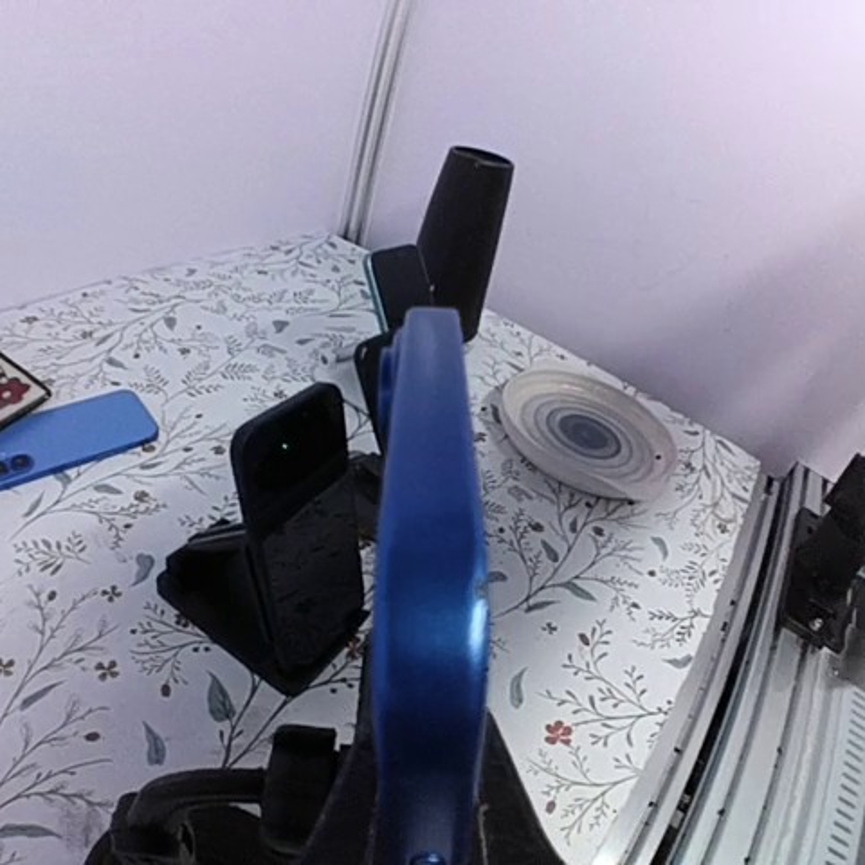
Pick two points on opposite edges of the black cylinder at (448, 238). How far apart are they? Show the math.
Actual span ≈ 8.2 cm
Opposite edges: (421, 232), (496, 250)
Apparent span = √((496 - 421)² + (250 - 232)²) = 77 px
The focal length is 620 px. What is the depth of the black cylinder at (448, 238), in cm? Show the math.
Depth = focal length · actual span / apparent span = 620 · 8.2 / 77 = 66.0 cm
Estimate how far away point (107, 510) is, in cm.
37.9
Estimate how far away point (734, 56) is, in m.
0.542
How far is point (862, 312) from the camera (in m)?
0.565
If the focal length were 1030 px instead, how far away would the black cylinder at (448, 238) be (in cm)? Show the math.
Depth = focal length · actual span / apparent span = 1030 · 8.2 / 77 = 109.7 cm
